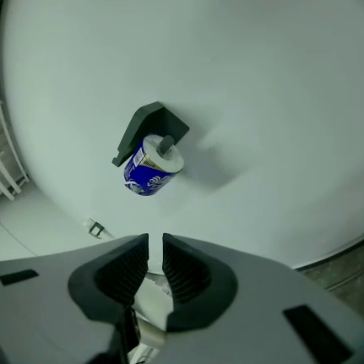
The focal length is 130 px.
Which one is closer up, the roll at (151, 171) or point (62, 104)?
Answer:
Going with the roll at (151, 171).
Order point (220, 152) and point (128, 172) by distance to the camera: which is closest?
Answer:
Going with point (128, 172).
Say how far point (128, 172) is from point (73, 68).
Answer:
Somewhere around 376 millimeters.
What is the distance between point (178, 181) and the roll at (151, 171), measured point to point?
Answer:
~176 millimeters
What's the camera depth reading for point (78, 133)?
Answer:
Roughly 366 millimeters.
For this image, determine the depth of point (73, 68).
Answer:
206 millimeters, roughly.
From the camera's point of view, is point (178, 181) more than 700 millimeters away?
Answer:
No.
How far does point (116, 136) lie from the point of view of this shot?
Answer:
It's roughly 337 millimeters from the lens.
